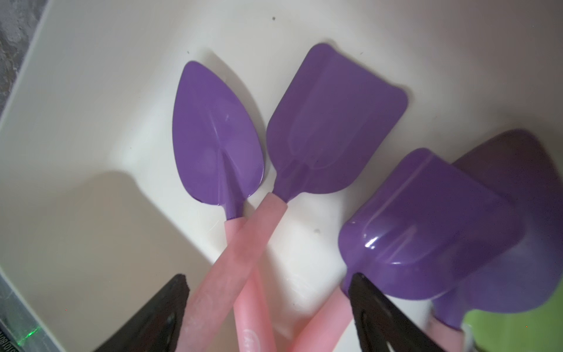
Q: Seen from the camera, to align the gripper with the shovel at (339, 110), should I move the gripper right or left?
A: Right.
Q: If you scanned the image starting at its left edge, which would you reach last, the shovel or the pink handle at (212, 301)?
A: The shovel.
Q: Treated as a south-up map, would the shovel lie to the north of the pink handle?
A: No.
